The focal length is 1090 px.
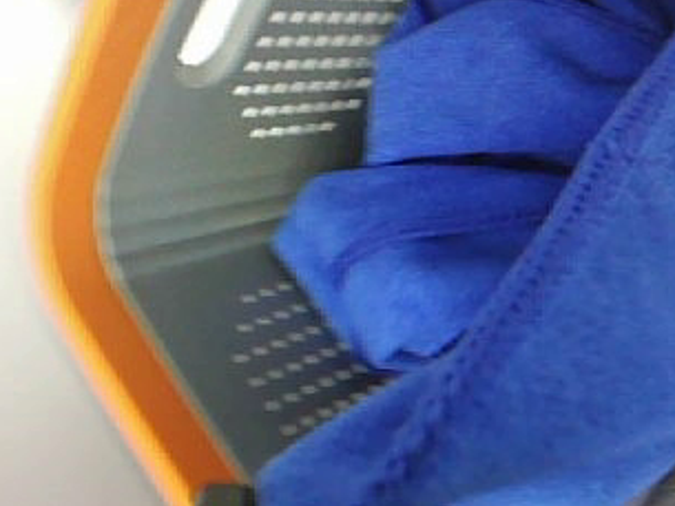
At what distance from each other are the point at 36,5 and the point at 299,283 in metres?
0.24

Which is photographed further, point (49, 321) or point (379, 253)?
point (49, 321)

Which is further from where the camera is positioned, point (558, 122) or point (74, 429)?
point (74, 429)

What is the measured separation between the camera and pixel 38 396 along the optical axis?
0.42 meters

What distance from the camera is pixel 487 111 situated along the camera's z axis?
0.35m

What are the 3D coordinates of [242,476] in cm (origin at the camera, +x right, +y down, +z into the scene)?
(-3.2, 7.4, 35.9)

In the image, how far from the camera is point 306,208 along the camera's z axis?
388 mm

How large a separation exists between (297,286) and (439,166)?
0.316 ft

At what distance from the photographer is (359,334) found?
0.37 meters

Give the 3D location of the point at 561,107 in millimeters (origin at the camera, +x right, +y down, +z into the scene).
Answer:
(67, -44, 339)

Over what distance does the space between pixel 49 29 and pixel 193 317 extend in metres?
0.24

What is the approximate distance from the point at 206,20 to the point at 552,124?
0.12m

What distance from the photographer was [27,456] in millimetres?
400

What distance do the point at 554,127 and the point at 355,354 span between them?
0.13m

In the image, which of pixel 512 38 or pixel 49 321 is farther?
pixel 49 321

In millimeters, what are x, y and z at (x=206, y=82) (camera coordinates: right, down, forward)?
(-45, -59, 374)

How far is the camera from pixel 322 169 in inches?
18.02

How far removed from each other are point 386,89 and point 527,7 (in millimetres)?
54

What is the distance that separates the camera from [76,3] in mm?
585

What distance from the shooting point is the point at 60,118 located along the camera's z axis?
34.1cm

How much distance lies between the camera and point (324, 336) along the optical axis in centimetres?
42.3
